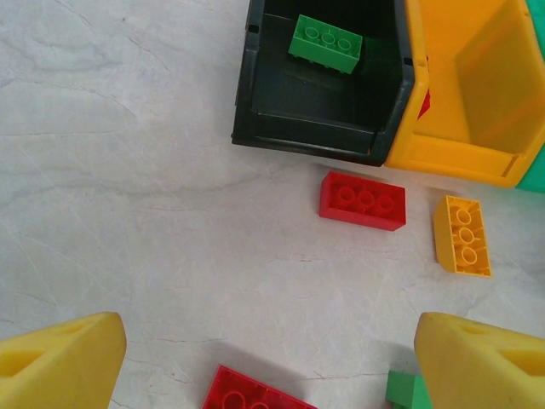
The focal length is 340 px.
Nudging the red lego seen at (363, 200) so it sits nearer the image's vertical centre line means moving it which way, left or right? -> left
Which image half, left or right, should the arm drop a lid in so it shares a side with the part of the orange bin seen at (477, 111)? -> right
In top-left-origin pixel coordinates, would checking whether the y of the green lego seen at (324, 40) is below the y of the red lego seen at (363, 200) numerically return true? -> yes
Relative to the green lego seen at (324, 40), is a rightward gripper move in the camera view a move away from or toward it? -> toward
